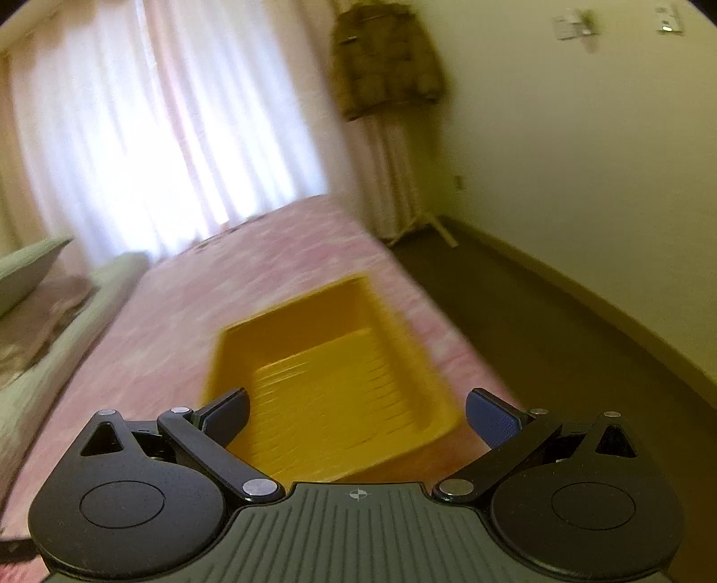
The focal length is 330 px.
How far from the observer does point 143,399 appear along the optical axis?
0.447 metres

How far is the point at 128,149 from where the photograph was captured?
4.786ft

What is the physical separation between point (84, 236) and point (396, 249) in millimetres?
2061

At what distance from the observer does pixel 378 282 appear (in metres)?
0.539

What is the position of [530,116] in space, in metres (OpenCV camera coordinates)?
(0.665, -0.752, 1.010)

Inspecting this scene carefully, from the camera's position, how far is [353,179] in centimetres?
188.5

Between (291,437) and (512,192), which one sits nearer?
(291,437)

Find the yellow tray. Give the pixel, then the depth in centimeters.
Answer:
(332, 368), 38.1 centimeters

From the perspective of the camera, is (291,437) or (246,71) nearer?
(291,437)

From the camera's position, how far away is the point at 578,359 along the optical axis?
0.979 m

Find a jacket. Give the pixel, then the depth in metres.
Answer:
(386, 58), 1.405 metres

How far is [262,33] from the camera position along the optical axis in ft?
4.464

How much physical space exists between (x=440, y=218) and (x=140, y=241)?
196.5 centimetres

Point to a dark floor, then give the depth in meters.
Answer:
(560, 341), 1.074 meters

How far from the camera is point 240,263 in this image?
0.927 m

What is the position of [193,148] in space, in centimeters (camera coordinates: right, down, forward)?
(-93.0, -90.9, 155.4)

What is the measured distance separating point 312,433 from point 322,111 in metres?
1.832

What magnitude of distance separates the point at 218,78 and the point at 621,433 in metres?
2.100

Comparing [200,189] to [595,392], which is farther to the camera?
[200,189]

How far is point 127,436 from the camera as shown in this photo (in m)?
0.065
